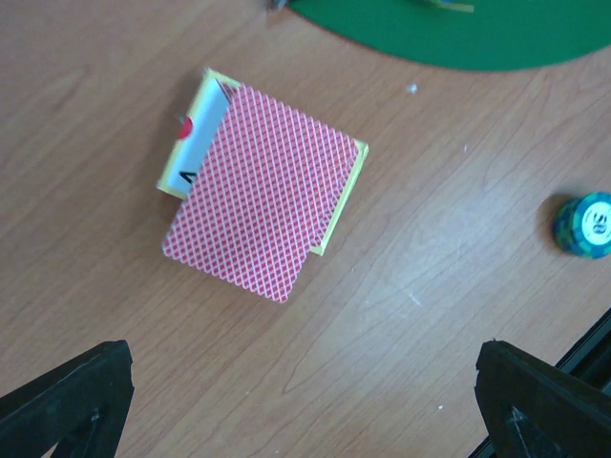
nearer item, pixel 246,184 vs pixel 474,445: Pixel 246,184.
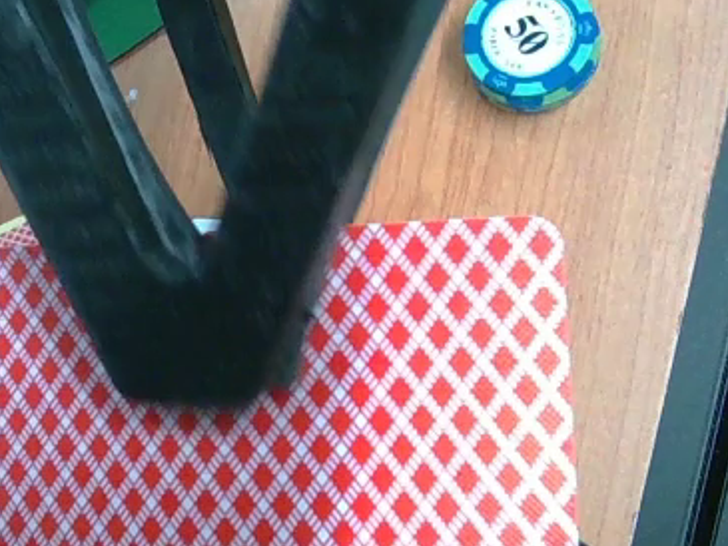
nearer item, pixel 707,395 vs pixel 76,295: Pixel 76,295.
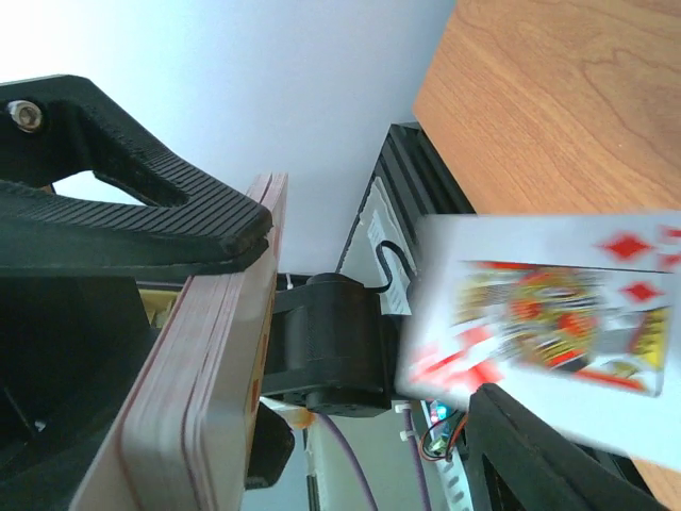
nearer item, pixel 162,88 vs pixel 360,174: Pixel 162,88.
